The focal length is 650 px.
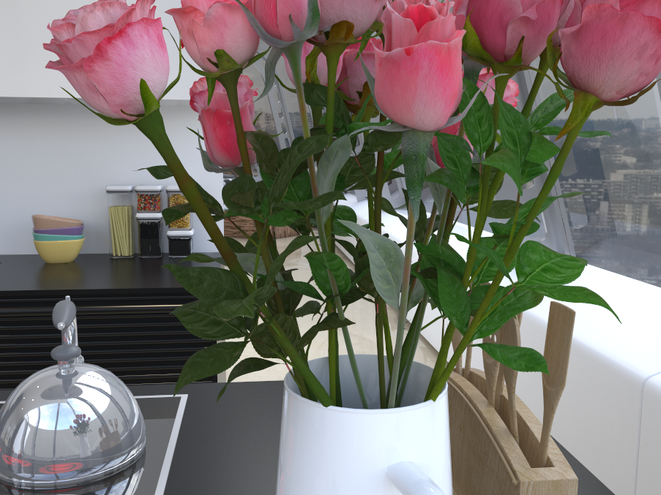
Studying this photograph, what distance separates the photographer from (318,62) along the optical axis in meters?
0.52

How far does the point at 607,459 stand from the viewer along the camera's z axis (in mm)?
2203

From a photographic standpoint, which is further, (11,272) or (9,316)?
(11,272)

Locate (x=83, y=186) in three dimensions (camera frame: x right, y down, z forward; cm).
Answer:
(-111, -28, 290)

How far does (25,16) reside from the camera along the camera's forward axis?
8.07 ft

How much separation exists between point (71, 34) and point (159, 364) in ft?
6.82

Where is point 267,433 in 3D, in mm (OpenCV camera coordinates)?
(-102, 303, 1056)

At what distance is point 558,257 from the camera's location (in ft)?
1.13

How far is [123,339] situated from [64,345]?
1.30 meters

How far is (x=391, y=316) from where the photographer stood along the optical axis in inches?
210

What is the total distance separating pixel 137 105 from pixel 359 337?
4.46 meters

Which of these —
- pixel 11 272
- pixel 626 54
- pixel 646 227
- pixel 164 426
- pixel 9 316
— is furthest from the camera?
pixel 646 227

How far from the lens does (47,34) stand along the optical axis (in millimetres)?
2478

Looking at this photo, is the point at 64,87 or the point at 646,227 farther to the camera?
the point at 646,227

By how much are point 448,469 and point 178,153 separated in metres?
2.65

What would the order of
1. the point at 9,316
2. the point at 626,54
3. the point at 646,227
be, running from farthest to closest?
the point at 646,227, the point at 9,316, the point at 626,54

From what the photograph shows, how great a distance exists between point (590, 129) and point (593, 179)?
9.7 inches

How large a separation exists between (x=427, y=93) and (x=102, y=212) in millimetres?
2848

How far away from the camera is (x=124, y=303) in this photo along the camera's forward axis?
2201 millimetres

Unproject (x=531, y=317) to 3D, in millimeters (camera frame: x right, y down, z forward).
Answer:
(863, 301, 2788)

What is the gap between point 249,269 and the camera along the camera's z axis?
50 centimetres

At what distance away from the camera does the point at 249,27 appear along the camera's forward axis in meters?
0.39

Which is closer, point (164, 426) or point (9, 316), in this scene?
point (164, 426)
